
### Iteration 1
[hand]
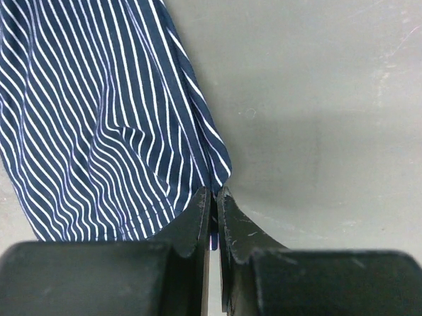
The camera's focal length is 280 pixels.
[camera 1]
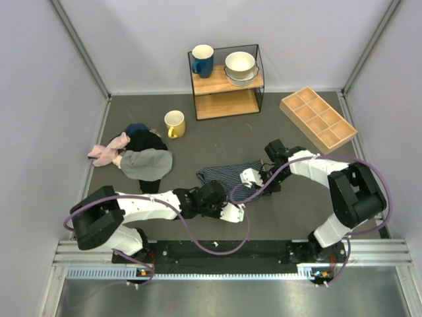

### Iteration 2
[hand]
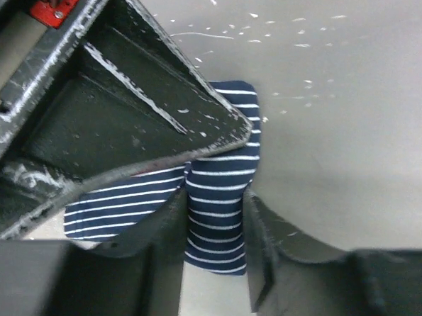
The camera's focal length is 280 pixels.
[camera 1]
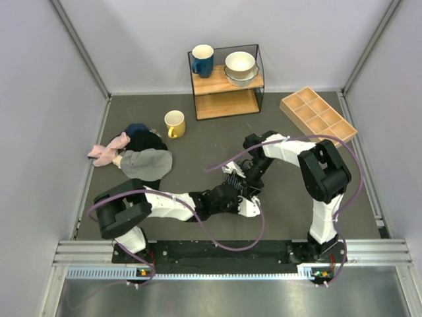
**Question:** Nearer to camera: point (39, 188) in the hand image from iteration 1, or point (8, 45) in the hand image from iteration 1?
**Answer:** Point (8, 45) in the hand image from iteration 1

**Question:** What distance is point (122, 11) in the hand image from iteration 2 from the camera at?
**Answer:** 9 cm

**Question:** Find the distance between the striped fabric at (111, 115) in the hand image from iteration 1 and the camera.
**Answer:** 17 cm

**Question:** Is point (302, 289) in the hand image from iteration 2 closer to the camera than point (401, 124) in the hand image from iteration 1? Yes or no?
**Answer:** Yes

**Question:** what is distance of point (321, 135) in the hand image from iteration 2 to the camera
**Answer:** 14 cm

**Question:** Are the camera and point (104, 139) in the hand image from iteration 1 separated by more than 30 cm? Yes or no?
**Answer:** No

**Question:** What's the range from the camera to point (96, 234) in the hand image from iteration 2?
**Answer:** 16 cm

